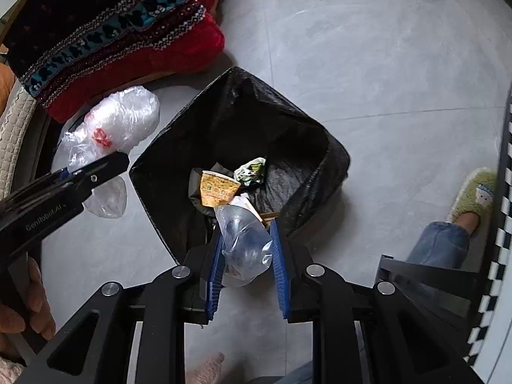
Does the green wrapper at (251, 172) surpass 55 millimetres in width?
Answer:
Yep
